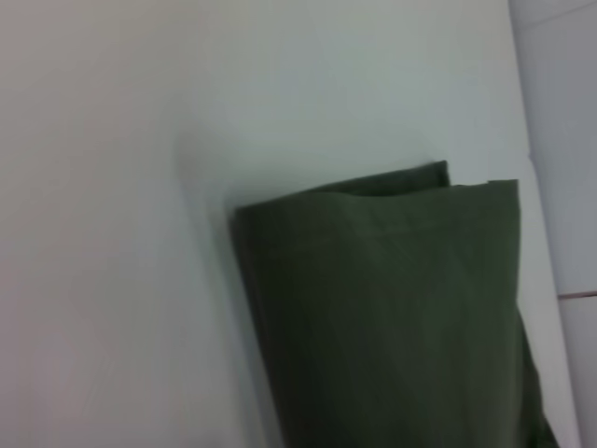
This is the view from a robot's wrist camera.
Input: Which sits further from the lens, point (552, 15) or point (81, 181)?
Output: Point (552, 15)
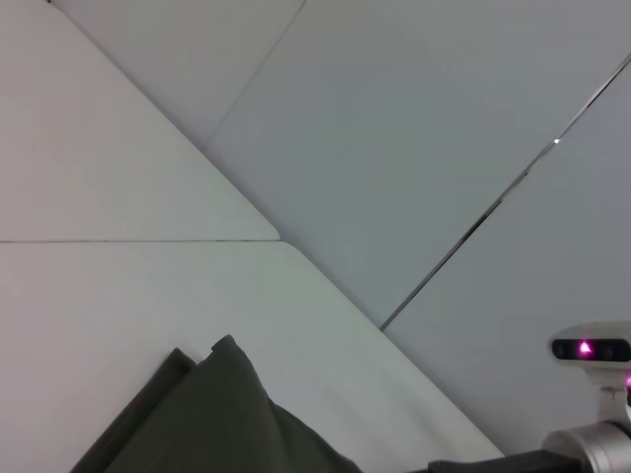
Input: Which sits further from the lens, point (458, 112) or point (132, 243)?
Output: Point (458, 112)
